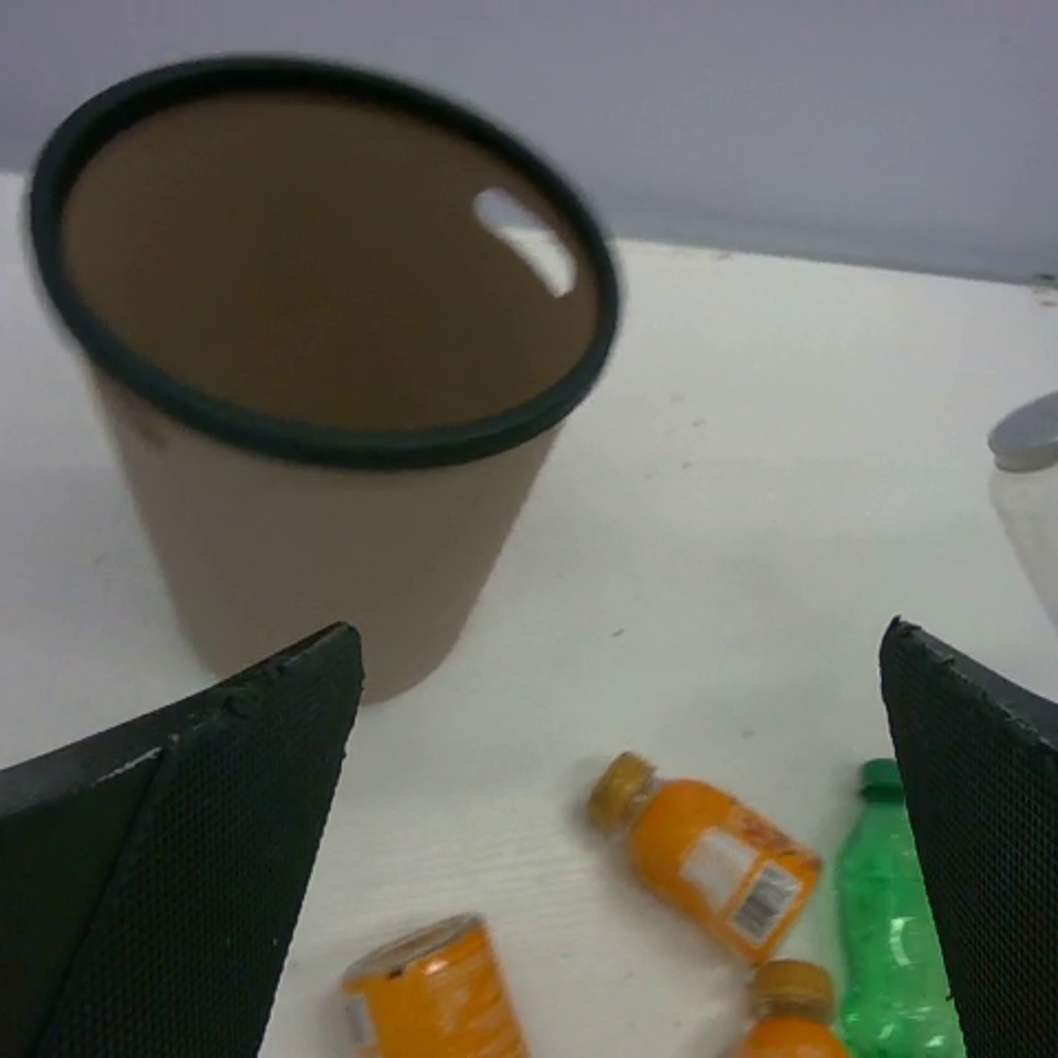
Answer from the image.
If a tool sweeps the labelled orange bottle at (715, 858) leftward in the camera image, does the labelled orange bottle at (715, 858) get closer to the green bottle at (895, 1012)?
no

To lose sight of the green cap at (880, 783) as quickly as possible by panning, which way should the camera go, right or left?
left

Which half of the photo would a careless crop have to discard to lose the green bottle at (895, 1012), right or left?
right

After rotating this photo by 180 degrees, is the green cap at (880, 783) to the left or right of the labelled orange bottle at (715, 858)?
left

